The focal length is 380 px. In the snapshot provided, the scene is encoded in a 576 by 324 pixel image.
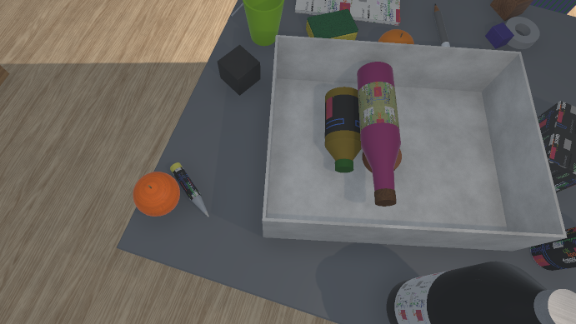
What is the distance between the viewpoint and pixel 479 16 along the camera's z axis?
2.582 feet

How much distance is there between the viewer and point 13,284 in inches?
45.79

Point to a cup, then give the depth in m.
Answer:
[263, 1], 0.696 m

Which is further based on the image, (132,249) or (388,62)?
(388,62)

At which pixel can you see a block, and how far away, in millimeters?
(239, 69), 647 millimeters

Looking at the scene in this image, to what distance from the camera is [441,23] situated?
755 mm

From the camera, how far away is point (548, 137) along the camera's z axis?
61.0cm

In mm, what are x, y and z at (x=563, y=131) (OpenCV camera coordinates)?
(441, -50, 599)

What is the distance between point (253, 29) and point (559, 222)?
56.7 centimetres

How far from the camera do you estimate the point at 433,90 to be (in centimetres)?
71.0

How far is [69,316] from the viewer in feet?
3.74

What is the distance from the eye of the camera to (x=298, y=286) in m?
0.57

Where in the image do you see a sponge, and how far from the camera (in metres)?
[333, 26], 0.716 metres

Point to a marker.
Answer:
(188, 186)

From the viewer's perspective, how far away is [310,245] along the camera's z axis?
1.959ft

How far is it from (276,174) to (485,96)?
420 millimetres

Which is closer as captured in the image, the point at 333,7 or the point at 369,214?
the point at 369,214

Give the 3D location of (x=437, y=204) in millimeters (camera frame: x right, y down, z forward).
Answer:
(249, 70, 628)

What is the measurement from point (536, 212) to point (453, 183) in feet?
0.42

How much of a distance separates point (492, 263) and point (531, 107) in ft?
1.07
